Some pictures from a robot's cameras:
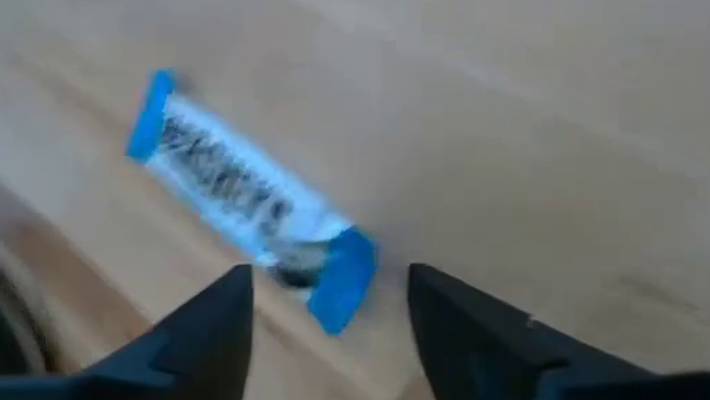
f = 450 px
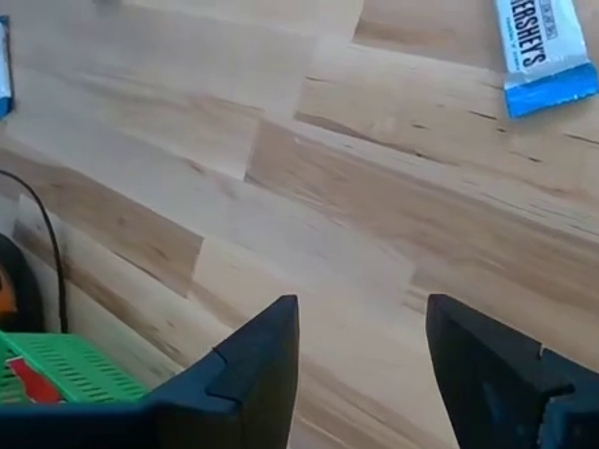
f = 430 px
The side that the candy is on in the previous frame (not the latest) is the left.
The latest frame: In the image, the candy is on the right.
